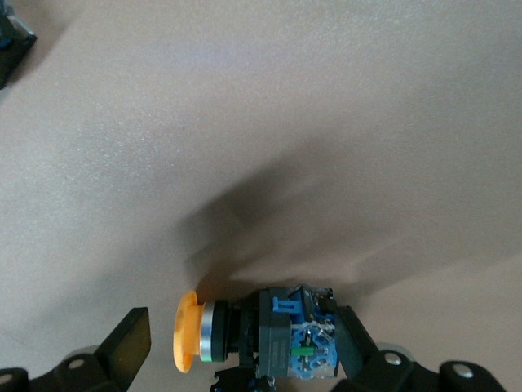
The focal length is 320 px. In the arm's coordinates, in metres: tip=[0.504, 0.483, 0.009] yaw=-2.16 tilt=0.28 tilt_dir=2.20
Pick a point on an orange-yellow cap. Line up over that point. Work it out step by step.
Orange-yellow cap: at (187, 332)
Where the gripper would land: (241, 312)
Gap right in the picture ≈ -0.023 m
Gap up in the picture ≈ 0.002 m
Picture right, in the arm's axes = (cos(yaw), sin(yaw)) = (cos(-2.16), sin(-2.16)) = (-0.556, -0.831)
Picture up, in the arm's axes = (-sin(yaw), cos(yaw)) = (0.831, -0.556)
Move = gap right · picture right + gap up · picture up = -0.023 · (-0.556, -0.831) + 0.002 · (0.831, -0.556) = (0.014, 0.018) m
New position = tip + move = (0.504, 0.483) + (0.014, 0.018) = (0.518, 0.501) m
Distance to move = √(0.014² + 0.018²) = 0.023 m
Already lined up (within 0.02 m)? 0.023 ≥ 0.02, so no
